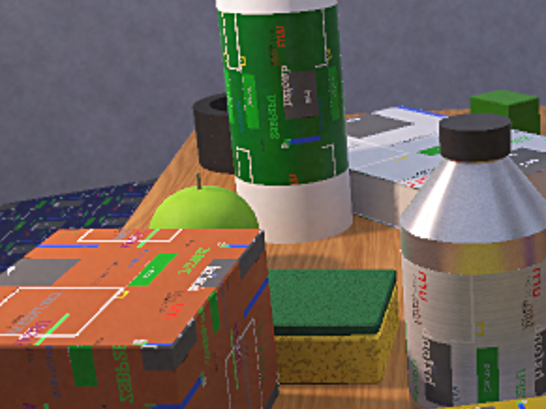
From where the picture was taken, the bottle at pixel (280, 25) is about 66.9 centimetres away.
Of the spot at (218, 169) and the spot at (64, 276), the one nearer the lens is the spot at (64, 276).
The distance from the camera to the spot at (496, 231) comes out to 41.8 centimetres.
The camera sees the spot at (537, 156) at a depth of 73.9 centimetres.
Looking through the camera, the spot at (124, 346) is about 38.7 centimetres away.
The spot at (222, 117) appears at a camera distance of 86.8 centimetres.
In this image, the depth of the spot at (359, 308) is roughly 52.1 centimetres.
The distance from the bottle at pixel (280, 25) to the spot at (64, 276) is 26.8 centimetres.
